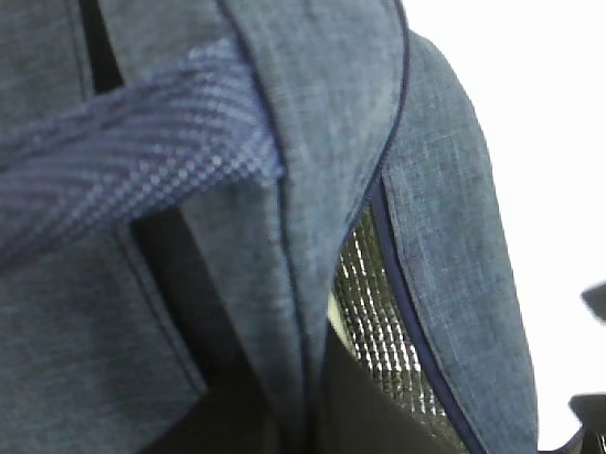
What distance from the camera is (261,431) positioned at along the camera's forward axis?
72 mm

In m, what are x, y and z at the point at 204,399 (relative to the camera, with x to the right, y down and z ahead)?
(-0.015, 0.025, 0.080)

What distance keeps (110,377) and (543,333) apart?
44.3 cm

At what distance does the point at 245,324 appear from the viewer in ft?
0.314

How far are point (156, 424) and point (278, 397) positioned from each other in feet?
0.136

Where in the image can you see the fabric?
(262, 140)

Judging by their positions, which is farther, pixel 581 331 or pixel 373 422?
pixel 581 331

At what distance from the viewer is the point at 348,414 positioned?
7.8 cm

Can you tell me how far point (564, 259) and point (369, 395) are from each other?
0.467m

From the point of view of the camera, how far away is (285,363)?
0.093 m

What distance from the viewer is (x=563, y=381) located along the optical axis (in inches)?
19.18

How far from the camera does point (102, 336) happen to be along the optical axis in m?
0.114

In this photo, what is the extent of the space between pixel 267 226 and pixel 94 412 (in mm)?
60

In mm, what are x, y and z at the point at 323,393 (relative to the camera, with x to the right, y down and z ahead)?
(3, 26, 85)

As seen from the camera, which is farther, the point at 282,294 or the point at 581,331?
the point at 581,331

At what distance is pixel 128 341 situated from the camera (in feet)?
0.373

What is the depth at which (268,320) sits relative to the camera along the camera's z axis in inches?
3.68
